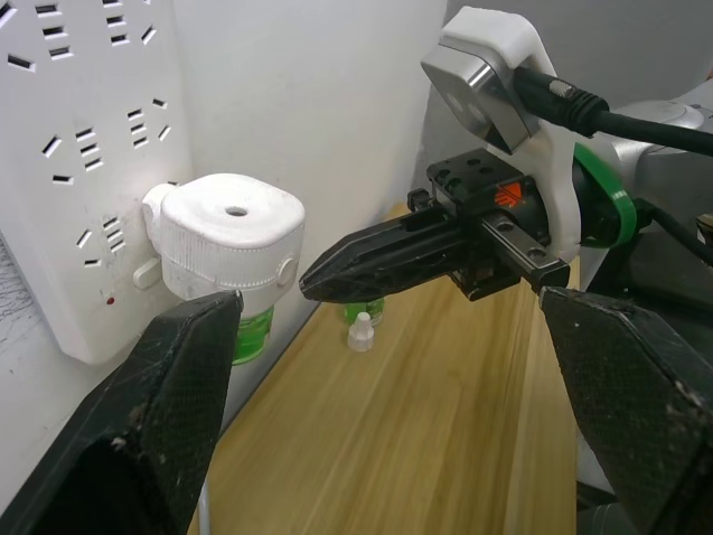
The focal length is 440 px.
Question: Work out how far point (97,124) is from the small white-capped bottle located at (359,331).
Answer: Around 31.9 centimeters

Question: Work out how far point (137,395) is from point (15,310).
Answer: Around 15.3 centimeters

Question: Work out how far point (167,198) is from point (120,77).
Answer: Around 4.6 centimeters

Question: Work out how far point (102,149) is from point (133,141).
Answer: Around 1.4 centimeters

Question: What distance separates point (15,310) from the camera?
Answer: Around 17.4 centimeters

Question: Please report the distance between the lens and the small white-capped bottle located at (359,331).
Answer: Around 43.9 centimeters

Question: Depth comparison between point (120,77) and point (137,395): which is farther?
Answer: Point (120,77)

